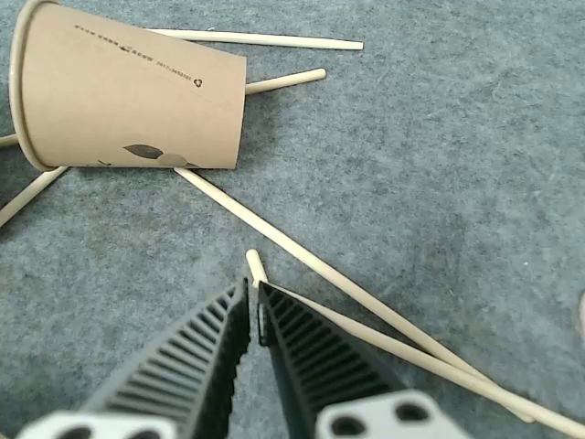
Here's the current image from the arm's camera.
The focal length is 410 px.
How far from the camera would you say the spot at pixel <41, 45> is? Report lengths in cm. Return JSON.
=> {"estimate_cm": 13.7}
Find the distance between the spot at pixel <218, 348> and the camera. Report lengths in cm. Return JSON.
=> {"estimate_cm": 9.6}
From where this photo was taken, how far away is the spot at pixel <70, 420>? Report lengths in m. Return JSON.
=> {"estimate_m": 0.073}
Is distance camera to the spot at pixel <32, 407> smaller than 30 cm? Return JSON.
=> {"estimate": true}
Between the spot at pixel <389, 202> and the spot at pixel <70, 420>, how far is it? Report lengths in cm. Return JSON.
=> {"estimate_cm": 15.0}
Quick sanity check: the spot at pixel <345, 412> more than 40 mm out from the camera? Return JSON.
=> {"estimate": true}
